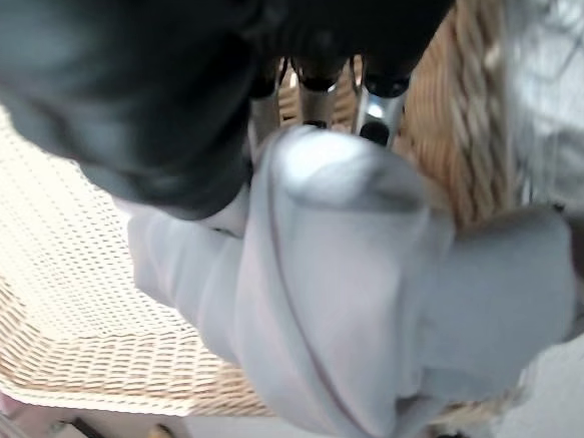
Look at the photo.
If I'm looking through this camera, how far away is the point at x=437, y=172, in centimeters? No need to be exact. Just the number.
19
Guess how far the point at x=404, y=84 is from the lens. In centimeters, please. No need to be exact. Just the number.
10
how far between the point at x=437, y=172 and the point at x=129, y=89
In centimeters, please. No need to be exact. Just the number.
18
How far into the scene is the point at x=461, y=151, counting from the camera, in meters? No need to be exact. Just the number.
0.18
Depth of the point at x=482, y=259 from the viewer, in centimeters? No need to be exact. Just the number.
8
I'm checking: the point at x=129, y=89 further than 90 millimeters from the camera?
nope
